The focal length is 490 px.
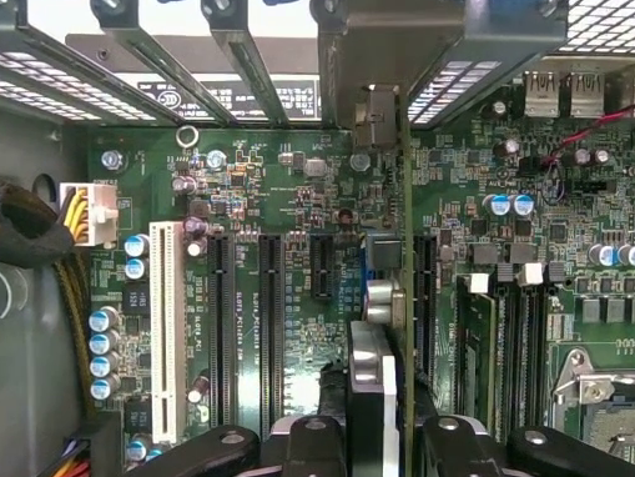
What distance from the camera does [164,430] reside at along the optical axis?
0.19 meters

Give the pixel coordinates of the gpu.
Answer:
[387,388]

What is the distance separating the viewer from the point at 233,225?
0.20 meters

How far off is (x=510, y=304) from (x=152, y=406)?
0.15m

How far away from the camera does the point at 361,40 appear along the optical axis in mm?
100

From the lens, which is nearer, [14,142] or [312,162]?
[14,142]

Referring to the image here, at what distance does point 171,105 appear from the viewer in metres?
0.17

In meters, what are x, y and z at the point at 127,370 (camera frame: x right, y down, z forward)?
(-0.077, 0.054, 0.204)

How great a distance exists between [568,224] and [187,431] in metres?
0.18

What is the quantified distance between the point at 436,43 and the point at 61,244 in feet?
0.42

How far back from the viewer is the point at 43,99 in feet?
0.50

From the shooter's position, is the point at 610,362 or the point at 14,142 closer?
the point at 14,142

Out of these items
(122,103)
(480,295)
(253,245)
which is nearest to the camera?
(122,103)

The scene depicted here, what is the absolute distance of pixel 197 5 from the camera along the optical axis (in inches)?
3.56

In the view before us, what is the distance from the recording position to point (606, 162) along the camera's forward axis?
0.642 ft

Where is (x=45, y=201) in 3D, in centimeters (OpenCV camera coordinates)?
(-10.2, -1.4, 18.9)

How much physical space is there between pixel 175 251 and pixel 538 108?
149mm

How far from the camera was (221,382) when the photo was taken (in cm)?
20.3

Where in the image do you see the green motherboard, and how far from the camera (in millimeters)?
[285, 215], 200 millimeters
